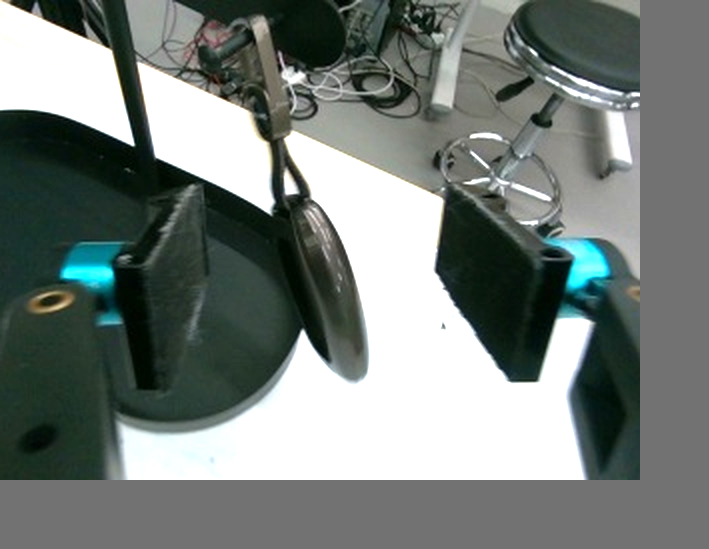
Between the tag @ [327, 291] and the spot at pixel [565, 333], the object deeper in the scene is the spot at pixel [565, 333].
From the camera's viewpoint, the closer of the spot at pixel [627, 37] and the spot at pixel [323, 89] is the spot at pixel [627, 37].
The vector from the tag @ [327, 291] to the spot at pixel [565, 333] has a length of 8.6 inches.
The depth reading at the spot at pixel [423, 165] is 54.4 inches.
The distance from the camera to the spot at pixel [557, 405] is 11.2 inches.
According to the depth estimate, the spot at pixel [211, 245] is 11.9 inches from the camera.
